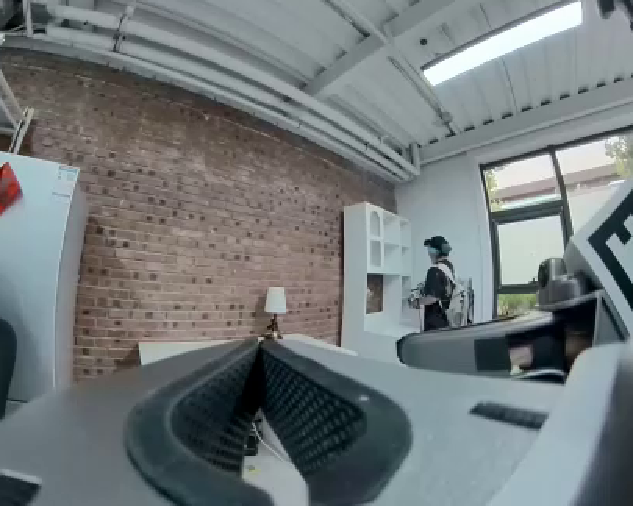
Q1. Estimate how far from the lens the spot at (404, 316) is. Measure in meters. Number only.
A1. 2.438

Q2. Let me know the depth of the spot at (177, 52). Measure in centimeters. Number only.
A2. 94.8

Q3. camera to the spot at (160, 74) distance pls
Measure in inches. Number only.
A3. 40.8

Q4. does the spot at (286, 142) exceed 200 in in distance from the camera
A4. no

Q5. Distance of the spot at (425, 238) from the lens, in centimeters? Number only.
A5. 279.6

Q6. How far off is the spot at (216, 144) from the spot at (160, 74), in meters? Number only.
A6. 0.623

